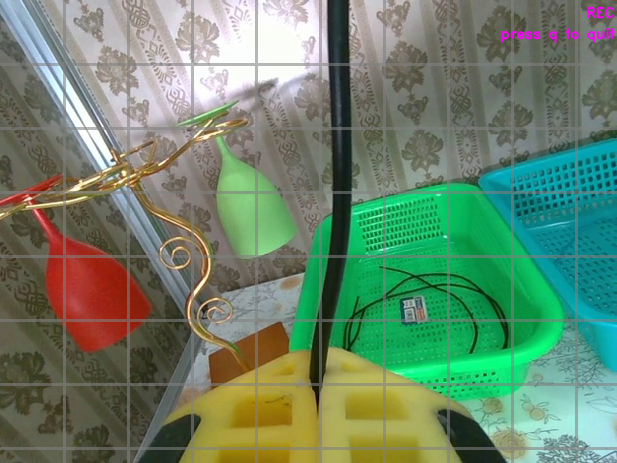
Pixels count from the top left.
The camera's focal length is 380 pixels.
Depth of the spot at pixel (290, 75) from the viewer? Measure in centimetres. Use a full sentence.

In camera coordinates, the spot at pixel (290, 75) has a depth of 57.6 centimetres.

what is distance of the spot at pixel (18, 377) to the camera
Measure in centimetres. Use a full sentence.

The camera is separated from the spot at pixel (18, 377) by 40.8 centimetres.

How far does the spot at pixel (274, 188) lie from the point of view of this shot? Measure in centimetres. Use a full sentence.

The spot at pixel (274, 188) has a depth from the camera of 45.1 centimetres.

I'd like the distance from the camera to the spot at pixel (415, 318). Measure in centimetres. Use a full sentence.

Looking through the camera, the spot at pixel (415, 318) is about 50.5 centimetres away.

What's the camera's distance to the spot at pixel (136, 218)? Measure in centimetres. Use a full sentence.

From where the picture was taken, the spot at pixel (136, 218) is about 65.4 centimetres away.

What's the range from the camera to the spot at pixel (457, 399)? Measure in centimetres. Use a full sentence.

Measured from the camera, the spot at pixel (457, 399) is 38.3 centimetres away.

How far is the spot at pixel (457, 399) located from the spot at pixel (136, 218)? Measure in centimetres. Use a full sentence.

In the real scene, the spot at pixel (457, 399) and the spot at pixel (136, 218) are separated by 56.6 centimetres, point to point.

